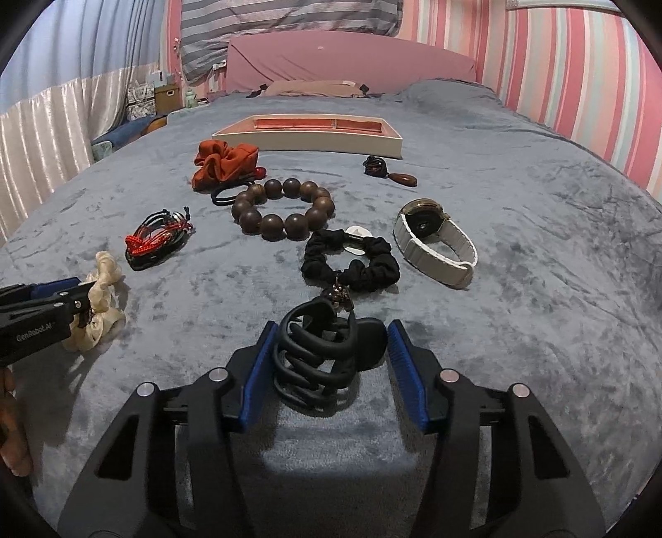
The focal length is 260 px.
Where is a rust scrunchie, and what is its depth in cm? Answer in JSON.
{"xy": [223, 163], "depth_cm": 25.5}
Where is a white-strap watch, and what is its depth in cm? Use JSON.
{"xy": [438, 240], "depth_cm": 22.1}
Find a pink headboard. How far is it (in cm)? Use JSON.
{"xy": [351, 62], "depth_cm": 145.6}
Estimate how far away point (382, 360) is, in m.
0.127
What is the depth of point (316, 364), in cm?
8.9
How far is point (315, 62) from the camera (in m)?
1.463
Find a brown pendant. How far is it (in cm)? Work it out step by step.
Pixel: (403, 178)
Opposite edges: (387, 176), (417, 182)
Apparent span = sqrt((417 - 387)**2 + (182 - 176)**2) = 31 px
Actual span ~ 3.9 cm
Depth = focal length * actual span / apparent span = 260 * 3.9 / 31 = 32.7 cm
